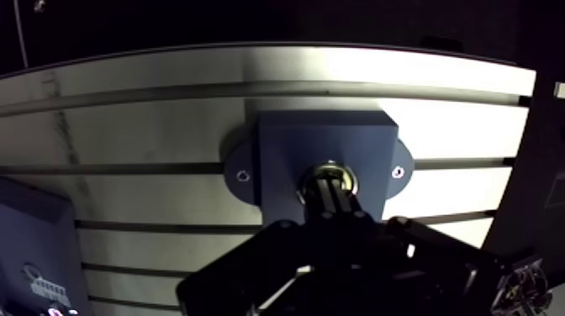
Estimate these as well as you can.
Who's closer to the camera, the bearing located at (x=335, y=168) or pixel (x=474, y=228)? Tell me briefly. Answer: The bearing located at (x=335, y=168), by the look of it.
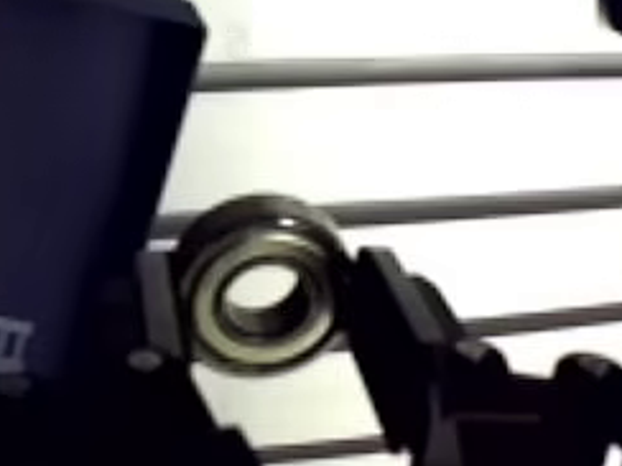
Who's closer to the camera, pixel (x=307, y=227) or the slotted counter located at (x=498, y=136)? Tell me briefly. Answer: Pixel (x=307, y=227), by the look of it.
